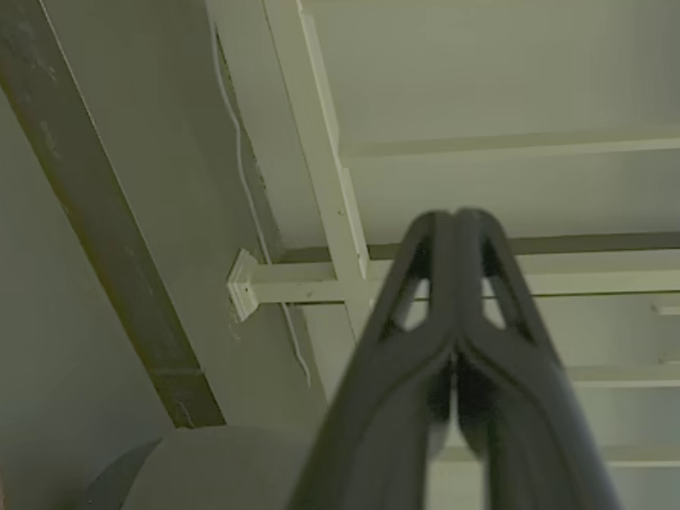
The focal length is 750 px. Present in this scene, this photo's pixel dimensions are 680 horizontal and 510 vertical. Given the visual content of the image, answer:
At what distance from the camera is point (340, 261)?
0.94 metres

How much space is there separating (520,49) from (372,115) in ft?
0.76

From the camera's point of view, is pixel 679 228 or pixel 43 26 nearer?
pixel 43 26

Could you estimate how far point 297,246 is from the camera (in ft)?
3.79

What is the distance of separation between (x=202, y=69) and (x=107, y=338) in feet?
1.13

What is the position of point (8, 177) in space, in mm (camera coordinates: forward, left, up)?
(716, 304, 73)

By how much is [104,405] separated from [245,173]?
0.37m

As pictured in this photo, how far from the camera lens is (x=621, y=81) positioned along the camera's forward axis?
0.94 meters

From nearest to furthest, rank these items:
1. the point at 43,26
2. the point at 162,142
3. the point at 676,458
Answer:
the point at 43,26 → the point at 162,142 → the point at 676,458

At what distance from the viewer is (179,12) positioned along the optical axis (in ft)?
2.90

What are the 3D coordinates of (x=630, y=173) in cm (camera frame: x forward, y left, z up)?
(95.2, -38.4, 10.8)

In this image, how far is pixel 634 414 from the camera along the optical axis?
3.723 feet

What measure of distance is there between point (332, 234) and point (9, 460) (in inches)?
16.03

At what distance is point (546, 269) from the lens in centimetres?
92.3

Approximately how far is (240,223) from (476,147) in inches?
14.78

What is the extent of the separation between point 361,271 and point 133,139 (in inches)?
12.67

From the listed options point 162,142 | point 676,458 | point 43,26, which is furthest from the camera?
point 676,458

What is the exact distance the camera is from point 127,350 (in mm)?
899

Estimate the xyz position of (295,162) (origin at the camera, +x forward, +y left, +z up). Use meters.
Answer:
(1.105, 0.065, 0.138)

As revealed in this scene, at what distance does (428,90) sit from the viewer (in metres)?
1.01

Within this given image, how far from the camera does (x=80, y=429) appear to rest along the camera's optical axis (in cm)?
80.9

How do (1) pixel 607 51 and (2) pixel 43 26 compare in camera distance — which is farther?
(1) pixel 607 51
